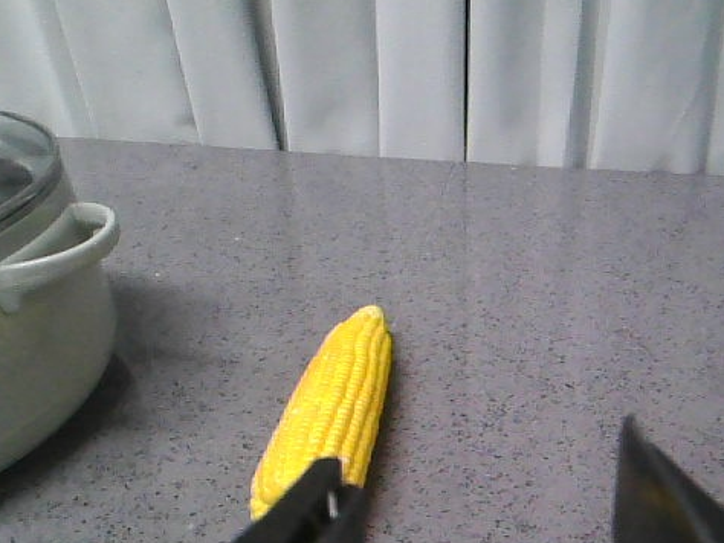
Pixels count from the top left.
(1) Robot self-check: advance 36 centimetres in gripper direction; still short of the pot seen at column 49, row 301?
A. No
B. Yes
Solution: A. No
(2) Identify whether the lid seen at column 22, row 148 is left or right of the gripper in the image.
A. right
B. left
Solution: B. left
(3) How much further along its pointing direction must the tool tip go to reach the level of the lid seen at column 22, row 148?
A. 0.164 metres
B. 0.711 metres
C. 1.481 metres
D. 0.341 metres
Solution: D. 0.341 metres
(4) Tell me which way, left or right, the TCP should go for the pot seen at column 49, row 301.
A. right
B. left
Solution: B. left
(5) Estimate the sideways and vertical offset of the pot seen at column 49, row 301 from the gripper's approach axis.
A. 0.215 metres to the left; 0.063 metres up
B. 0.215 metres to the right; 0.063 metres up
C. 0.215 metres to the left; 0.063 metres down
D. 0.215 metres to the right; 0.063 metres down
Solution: C. 0.215 metres to the left; 0.063 metres down
